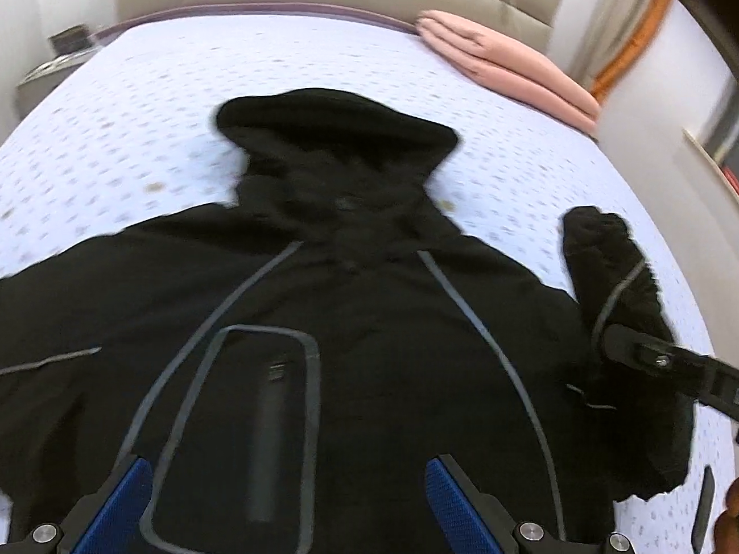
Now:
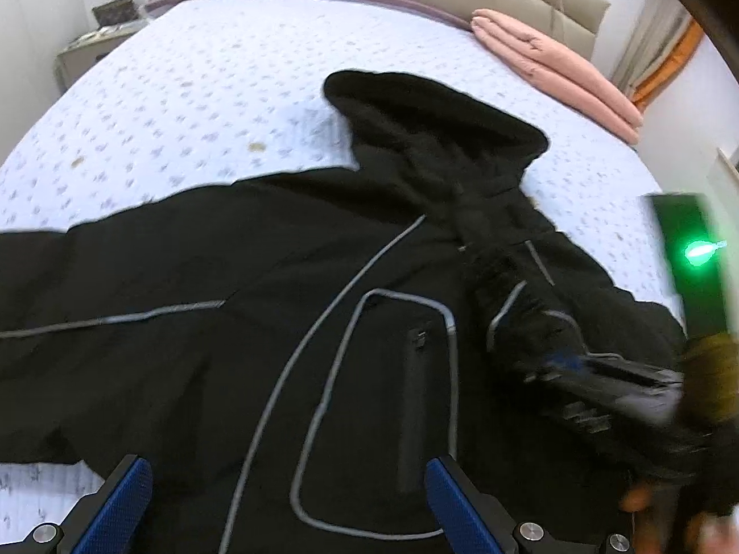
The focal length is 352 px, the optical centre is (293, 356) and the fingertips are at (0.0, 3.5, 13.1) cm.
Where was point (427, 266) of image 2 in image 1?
[295, 294]
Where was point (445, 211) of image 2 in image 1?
[324, 233]
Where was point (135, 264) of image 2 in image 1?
[32, 318]
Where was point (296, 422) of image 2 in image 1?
[150, 455]
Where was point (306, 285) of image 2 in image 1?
[169, 326]
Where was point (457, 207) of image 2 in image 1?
[337, 227]
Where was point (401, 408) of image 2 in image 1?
[251, 440]
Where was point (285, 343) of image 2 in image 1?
[142, 383]
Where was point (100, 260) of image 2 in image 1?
[9, 314]
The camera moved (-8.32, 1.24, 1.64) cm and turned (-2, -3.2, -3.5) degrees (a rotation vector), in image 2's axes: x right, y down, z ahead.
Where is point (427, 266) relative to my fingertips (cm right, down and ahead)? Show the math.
Match in image 1: (295, 294)
Lens distortion: too large to triangulate
Estimated depth ≈ 24.9 cm
Right of the camera ≈ 10.3 cm
Down from the camera ≈ -6.9 cm
Offset = (right, down, depth) - fingertips = (10.3, -6.9, 24.9) - (0.0, 3.5, 13.1) = (10.3, -10.4, 11.8) cm
Between the fingers? no
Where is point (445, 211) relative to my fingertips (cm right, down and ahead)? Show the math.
Match in image 1: (324, 233)
Lens distortion: too large to triangulate
Estimated depth ≈ 26.9 cm
Right of the camera ≈ 13.4 cm
Down from the camera ≈ -12.7 cm
Offset = (right, down, depth) - fingertips = (13.4, -12.7, 26.9) - (0.0, 3.5, 13.1) = (13.4, -16.2, 13.8) cm
Between the fingers? no
